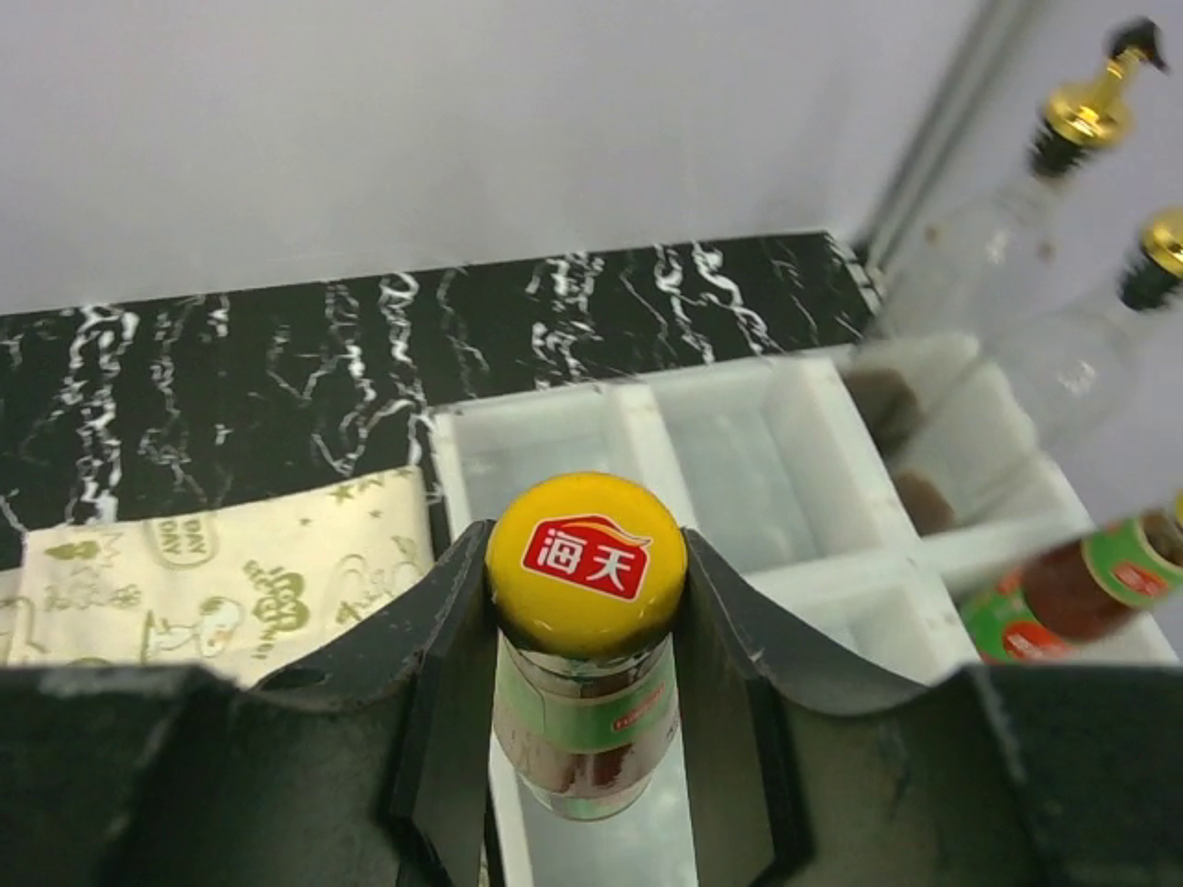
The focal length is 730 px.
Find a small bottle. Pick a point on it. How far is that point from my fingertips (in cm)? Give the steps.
Where the fingertips would meet: pixel (590, 545), depth: about 14.9 cm
Small bottle: pixel (1074, 595), depth: about 35.3 cm
Ahead = object depth - fingertip depth = 35.3 - 14.9 = 20.4 cm
Right of the fingertips: about 23.6 cm
Down from the fingertips: about 5.2 cm
Distance = sqrt(ahead^2 + right^2 + down^2) = sqrt(20.4^2 + 23.6^2 + 5.2^2) = 31.6 cm
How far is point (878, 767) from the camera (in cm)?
4.4
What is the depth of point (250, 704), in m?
0.041
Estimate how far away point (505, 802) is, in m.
0.321
